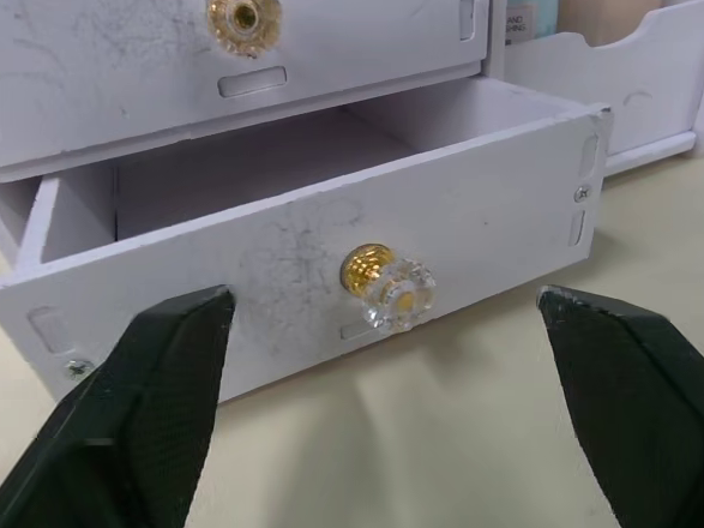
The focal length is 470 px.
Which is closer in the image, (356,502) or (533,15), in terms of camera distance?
(356,502)

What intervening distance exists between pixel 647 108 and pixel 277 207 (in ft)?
0.59

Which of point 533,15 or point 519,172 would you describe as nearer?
point 519,172

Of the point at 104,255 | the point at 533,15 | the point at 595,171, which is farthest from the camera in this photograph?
the point at 533,15

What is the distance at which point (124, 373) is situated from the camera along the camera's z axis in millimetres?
62

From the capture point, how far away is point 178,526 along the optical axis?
0.07 meters

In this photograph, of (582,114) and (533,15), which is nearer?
(582,114)

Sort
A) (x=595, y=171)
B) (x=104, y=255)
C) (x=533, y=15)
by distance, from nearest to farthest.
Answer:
(x=104, y=255) → (x=595, y=171) → (x=533, y=15)

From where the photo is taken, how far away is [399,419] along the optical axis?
0.415ft

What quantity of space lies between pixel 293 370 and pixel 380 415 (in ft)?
0.09

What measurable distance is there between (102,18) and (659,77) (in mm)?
203

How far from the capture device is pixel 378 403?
131 mm

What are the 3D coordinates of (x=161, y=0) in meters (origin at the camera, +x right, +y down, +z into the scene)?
(-0.048, -0.067, 0.117)

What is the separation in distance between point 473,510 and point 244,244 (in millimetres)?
77

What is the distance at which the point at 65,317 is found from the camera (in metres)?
0.09

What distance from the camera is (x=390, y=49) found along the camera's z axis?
0.14m

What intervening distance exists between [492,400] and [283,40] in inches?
4.48

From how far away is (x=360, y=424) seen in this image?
0.416 ft

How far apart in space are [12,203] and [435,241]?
119mm

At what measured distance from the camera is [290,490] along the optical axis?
0.11 m

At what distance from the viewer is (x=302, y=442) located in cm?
12.4

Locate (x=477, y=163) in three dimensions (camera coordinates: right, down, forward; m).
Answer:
(0.030, -0.024, 0.114)

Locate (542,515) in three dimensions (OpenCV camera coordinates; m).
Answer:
(0.040, 0.053, 0.099)
